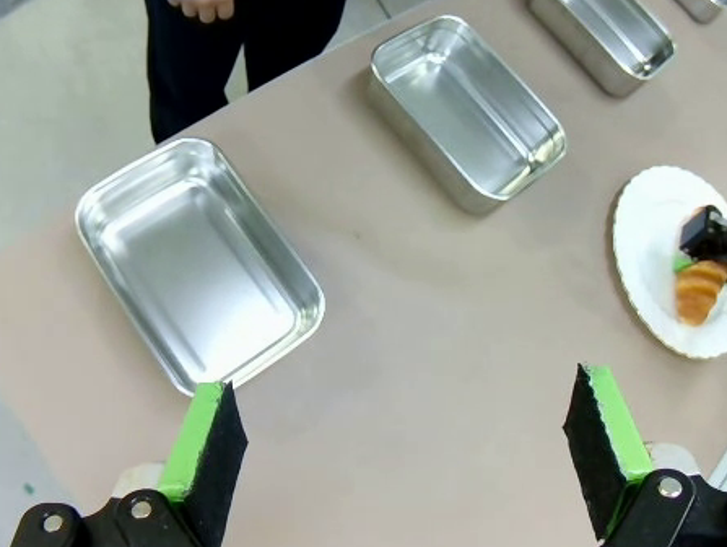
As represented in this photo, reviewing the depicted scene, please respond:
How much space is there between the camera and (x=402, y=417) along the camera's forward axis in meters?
0.472

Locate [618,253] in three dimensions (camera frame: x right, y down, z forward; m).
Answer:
(0.259, -0.018, 0.560)

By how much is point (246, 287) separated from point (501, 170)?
0.272 meters

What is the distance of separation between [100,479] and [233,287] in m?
0.188

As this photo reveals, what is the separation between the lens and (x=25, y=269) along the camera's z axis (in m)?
0.433

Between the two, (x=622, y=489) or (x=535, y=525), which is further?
(x=535, y=525)

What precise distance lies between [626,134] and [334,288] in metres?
0.401

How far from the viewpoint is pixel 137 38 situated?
1506 millimetres

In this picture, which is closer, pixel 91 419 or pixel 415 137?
pixel 91 419

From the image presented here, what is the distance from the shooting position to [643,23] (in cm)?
65.2

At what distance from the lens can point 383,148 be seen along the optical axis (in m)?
0.543

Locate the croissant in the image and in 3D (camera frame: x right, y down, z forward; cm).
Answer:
[701, 287], at (35.1, 1.8, 54.3)

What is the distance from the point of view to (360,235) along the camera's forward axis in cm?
51.1

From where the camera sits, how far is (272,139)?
517mm

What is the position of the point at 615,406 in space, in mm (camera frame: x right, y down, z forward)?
(56, 30, 121)

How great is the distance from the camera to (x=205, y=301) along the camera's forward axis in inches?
18.11

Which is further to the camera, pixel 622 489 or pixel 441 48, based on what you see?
pixel 441 48

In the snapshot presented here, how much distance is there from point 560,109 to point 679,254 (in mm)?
209
